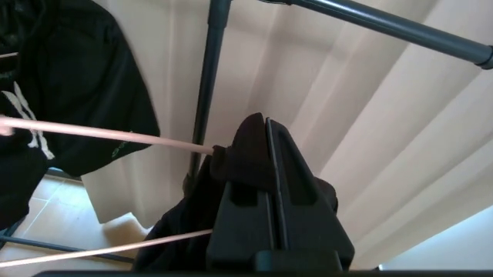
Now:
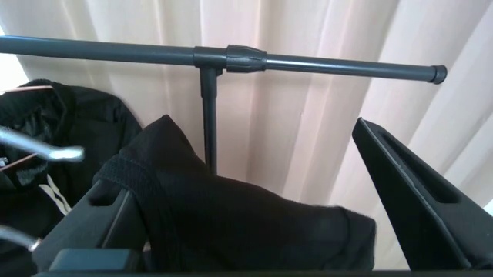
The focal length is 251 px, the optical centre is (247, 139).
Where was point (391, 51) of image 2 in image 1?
hidden
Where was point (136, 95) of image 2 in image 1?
[135, 21]
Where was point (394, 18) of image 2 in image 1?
out of view
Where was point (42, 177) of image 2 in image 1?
[8, 83]
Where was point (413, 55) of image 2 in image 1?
hidden
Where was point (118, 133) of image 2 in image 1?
[106, 57]
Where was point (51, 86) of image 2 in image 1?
out of view
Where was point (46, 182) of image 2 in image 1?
[12, 90]
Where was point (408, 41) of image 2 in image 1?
[451, 26]
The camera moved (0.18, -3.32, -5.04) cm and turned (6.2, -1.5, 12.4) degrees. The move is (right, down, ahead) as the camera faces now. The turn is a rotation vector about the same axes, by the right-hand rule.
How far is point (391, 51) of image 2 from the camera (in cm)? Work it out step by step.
Match in image 1: hidden, so can't triangulate
Estimated depth ~ 57.7 cm
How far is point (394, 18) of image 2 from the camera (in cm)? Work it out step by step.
Match in image 1: out of view, so can't triangulate
Estimated depth ~ 53.7 cm
